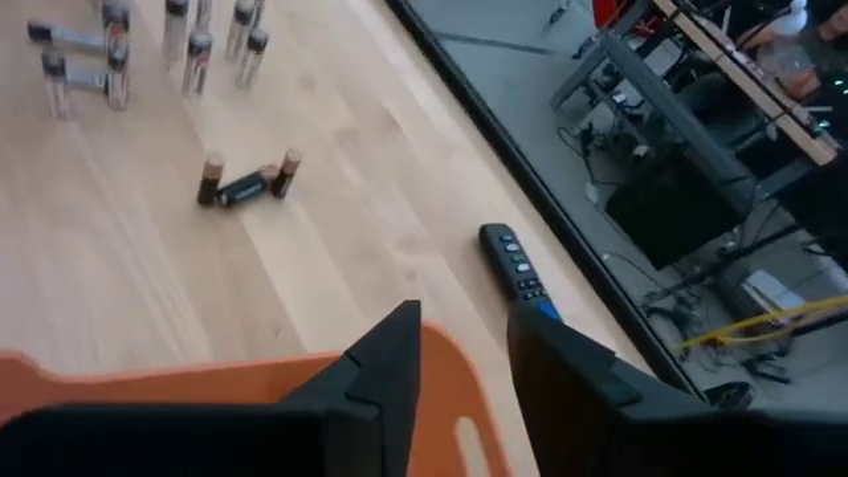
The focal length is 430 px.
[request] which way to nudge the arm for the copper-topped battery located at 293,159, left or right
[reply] left
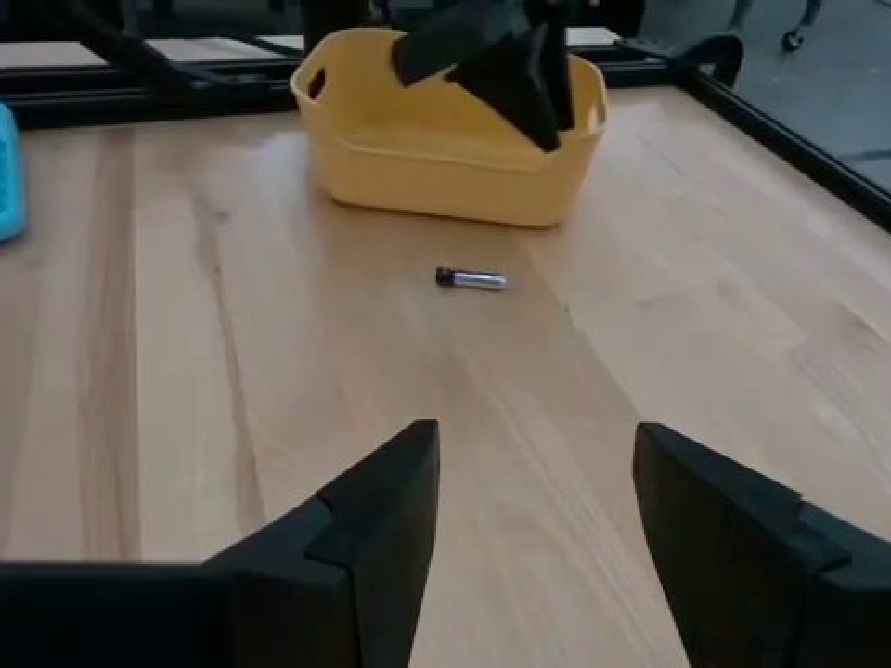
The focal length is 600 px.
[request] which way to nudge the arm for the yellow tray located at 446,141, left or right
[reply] left
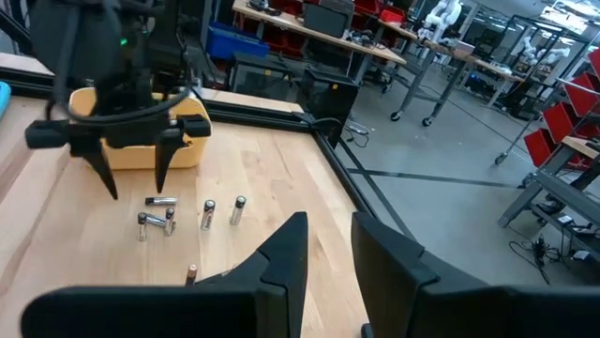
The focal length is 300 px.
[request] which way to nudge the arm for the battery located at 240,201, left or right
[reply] left
